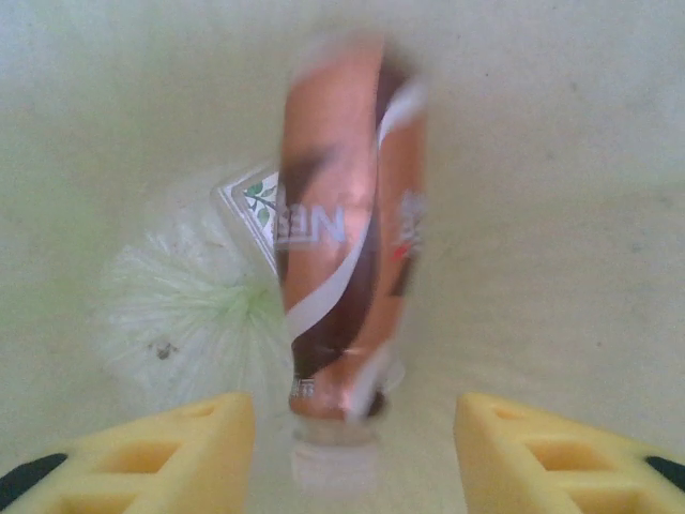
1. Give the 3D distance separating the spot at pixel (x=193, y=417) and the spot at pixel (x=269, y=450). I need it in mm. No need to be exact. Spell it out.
two hundred thirty-four millimetres
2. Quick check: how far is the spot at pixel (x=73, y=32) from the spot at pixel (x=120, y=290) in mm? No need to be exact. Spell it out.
one hundred sixty-seven millimetres
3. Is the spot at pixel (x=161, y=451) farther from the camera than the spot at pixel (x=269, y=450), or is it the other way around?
the spot at pixel (x=269, y=450)
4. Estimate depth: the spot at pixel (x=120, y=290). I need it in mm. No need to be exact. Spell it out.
two hundred seventy-one millimetres
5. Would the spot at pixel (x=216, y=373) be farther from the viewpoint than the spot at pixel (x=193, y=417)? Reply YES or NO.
YES
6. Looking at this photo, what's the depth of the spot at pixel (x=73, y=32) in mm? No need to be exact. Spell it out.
one hundred forty-seven millimetres
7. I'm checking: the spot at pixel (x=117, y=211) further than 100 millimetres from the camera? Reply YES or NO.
YES
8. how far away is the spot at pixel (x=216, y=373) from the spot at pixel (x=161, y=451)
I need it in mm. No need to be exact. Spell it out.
two hundred twenty-eight millimetres
